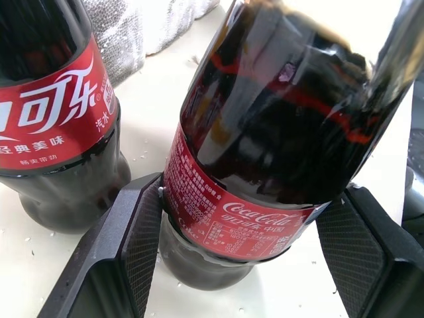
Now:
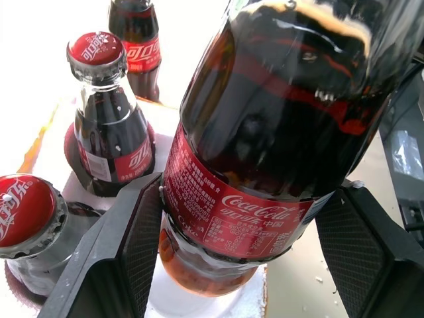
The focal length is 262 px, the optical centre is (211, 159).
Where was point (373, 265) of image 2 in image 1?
on the gripper
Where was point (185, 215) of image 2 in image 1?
on the gripper
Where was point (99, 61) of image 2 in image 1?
out of view
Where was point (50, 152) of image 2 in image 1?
out of view
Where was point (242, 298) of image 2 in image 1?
out of view
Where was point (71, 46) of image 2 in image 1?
out of view
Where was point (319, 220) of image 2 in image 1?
on the gripper
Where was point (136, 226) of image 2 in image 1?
on the gripper
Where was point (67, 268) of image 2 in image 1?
on the gripper
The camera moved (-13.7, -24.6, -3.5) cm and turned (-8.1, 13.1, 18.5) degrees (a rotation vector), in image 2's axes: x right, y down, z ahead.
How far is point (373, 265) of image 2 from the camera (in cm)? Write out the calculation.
Same point in image 1: it moves with the camera, so can't triangulate
Depth ≈ 6.2 cm
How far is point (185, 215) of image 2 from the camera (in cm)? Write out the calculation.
Same point in image 1: it moves with the camera, so can't triangulate
Depth ≈ 7.5 cm
